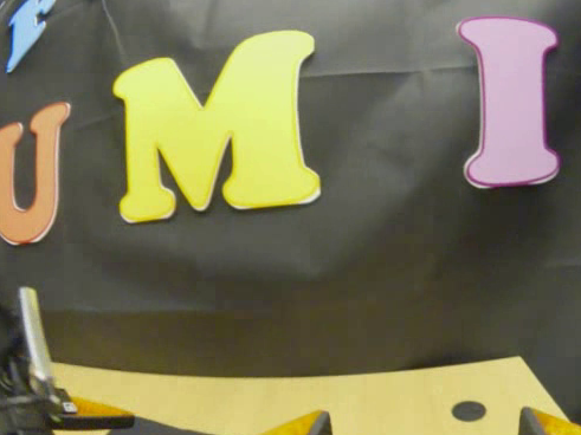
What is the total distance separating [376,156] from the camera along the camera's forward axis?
64.4cm

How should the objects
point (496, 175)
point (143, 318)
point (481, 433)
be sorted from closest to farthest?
1. point (481, 433)
2. point (496, 175)
3. point (143, 318)

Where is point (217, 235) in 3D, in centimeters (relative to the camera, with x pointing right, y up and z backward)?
(-14.0, -3.5, -71.3)

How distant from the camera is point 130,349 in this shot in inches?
31.61

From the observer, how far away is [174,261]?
0.740 metres

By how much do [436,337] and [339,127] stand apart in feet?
1.587

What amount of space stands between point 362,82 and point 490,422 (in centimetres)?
69.0

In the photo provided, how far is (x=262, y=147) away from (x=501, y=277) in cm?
51.5

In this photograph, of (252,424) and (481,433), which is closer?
(481,433)

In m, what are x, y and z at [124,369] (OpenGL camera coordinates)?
(-0.440, -0.382, -0.811)

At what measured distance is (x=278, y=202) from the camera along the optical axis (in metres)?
0.676

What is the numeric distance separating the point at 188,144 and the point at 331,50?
0.320m

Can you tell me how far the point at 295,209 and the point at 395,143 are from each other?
0.218m

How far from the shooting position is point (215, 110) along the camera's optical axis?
688mm

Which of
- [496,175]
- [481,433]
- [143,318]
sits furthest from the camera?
[143,318]

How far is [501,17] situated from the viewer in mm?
565

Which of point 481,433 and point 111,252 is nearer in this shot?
point 481,433

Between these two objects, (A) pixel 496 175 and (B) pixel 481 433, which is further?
(A) pixel 496 175

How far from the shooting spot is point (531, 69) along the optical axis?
558mm

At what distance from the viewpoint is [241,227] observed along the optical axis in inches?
27.68

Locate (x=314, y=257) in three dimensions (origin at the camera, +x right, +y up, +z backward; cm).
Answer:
(4.1, -7.9, -67.9)

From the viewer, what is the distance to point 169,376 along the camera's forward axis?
0.813 meters

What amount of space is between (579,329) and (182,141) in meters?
0.889
